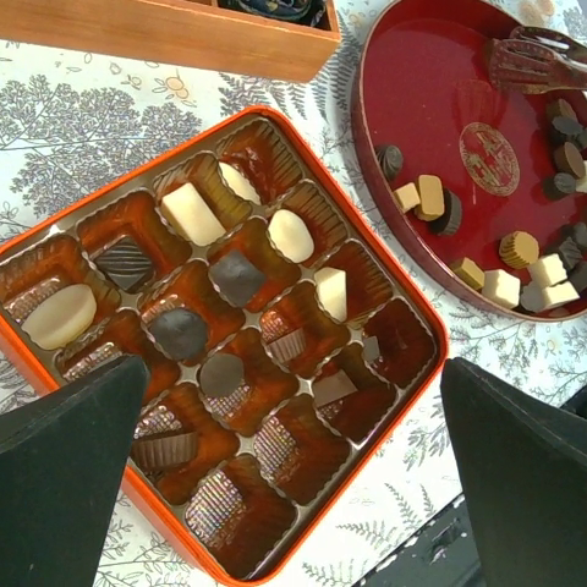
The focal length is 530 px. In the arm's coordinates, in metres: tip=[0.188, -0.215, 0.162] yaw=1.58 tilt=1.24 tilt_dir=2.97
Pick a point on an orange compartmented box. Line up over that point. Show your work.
Orange compartmented box: pixel (220, 299)
Going straight down, the gripper lands at: (177, 412)
Gap right in the image ~ 0.015 m
Gap up in the image ~ 0.056 m
Image right, in the arm's axes = (cos(yaw), sin(yaw)) = (cos(1.58), sin(1.58)) = (-0.009, 1.000)
Image up, in the arm's axes = (-sin(yaw), cos(yaw)) = (-1.000, -0.009)
Move = gap right * image right + gap up * image up = 0.015 * (-0.009, 1.000) + 0.056 * (-1.000, -0.009) = (-0.056, 0.014) m
New position = tip + move = (0.188, -0.215) + (-0.056, 0.014) = (0.132, -0.201) m
Distance to move = sqrt((-0.056)**2 + 0.014**2) = 0.058 m
Lined up before the move (within 0.02 m)? 0.058 >= 0.02, so no
